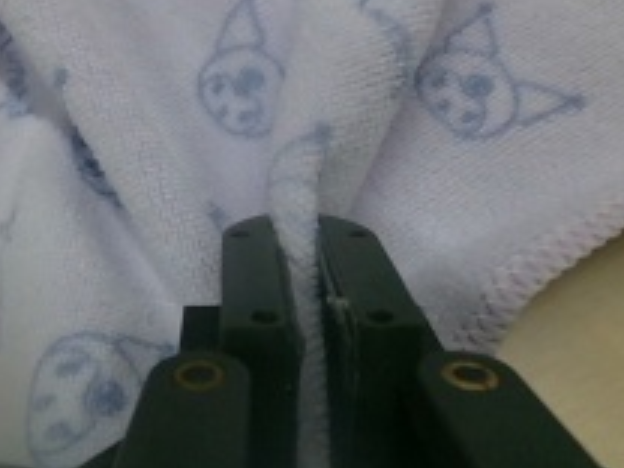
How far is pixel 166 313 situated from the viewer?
4.50 inches

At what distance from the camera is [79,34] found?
0.137 metres

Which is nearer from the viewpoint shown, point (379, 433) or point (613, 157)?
point (379, 433)

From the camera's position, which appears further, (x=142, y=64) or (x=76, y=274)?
(x=142, y=64)

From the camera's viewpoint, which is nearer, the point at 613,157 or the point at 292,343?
the point at 292,343

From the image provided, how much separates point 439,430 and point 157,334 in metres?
0.061

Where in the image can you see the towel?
(52, 100)

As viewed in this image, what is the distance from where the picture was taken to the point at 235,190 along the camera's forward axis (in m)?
0.127

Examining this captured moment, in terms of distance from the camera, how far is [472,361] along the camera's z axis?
75 mm

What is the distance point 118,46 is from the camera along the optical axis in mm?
140

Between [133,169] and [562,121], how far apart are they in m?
0.084

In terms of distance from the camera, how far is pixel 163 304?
0.379 ft

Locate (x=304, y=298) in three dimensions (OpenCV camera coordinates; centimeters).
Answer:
(-0.1, 1.0, 9.8)

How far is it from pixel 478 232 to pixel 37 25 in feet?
0.329

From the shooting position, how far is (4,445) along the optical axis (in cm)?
10.4

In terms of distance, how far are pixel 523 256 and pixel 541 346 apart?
0.107 ft

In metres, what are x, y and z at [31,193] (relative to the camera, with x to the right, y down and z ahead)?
(-0.059, -0.009, 0.132)

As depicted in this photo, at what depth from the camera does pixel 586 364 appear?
0.133 meters
